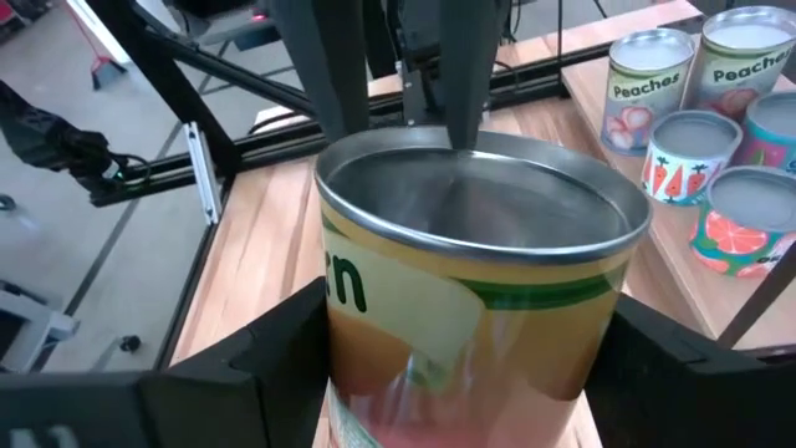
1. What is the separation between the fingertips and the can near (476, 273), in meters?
About 0.050m.
